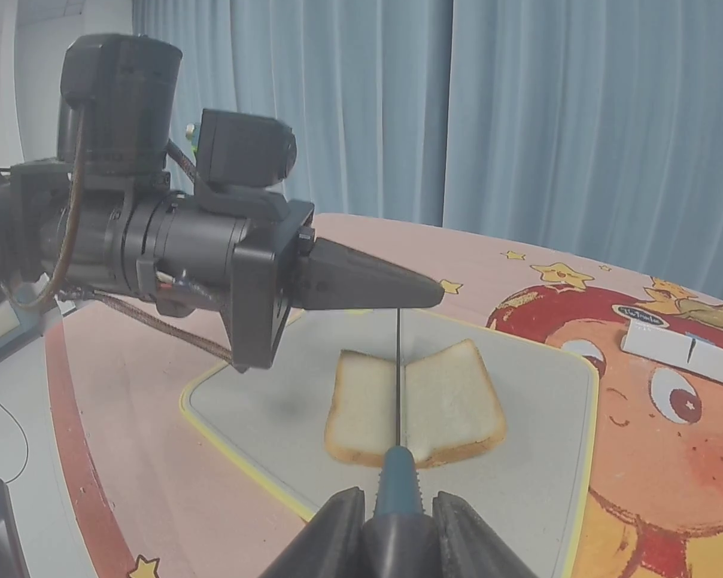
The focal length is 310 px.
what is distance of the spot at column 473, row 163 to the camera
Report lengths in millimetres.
912 millimetres
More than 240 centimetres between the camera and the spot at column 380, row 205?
no
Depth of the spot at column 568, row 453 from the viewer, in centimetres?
13.2 centimetres
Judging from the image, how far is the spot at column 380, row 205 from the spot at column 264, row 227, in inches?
43.6 inches
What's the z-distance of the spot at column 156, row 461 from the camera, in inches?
6.1 inches
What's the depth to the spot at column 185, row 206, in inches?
5.5 inches
